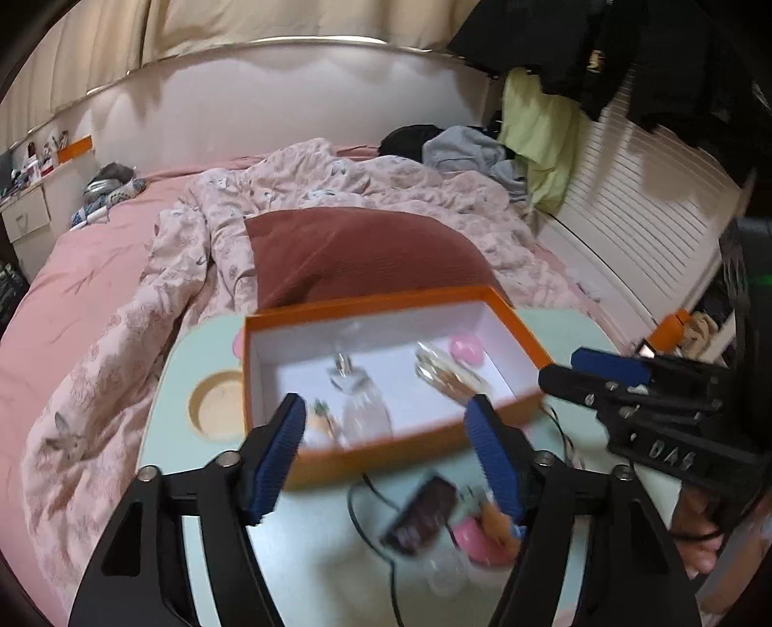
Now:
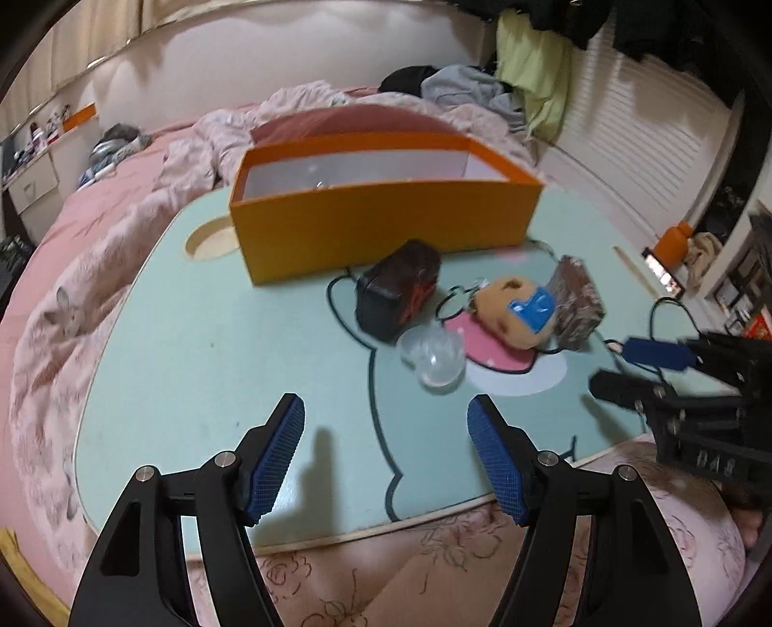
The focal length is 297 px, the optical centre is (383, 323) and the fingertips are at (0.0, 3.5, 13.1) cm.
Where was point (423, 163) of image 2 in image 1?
[439, 317]
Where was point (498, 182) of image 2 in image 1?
[511, 401]
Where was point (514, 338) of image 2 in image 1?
[509, 551]
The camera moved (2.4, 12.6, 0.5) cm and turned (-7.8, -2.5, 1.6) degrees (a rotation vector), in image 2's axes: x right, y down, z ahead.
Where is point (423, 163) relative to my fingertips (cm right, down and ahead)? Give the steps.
In image 1: (439, 317)
Lens distortion: too large to triangulate
Estimated depth ≈ 28.7 cm
Right of the camera ≈ 4.3 cm
Down from the camera ≈ -17.3 cm
Offset = (right, down, depth) - fingertips = (4.3, -17.3, 28.7) - (0.0, 3.5, 13.1) = (4.3, -20.8, 15.6) cm
Between the fingers? no
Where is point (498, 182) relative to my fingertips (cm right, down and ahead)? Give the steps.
In image 1: (511, 401)
Lens distortion: too large to triangulate
Estimated depth ≈ 18.8 cm
Right of the camera ≈ 8.4 cm
Down from the camera ≈ -10.3 cm
Offset = (right, down, depth) - fingertips = (8.4, -10.3, 18.8) - (0.0, 3.5, 13.1) = (8.4, -13.8, 5.7) cm
Between the fingers? no
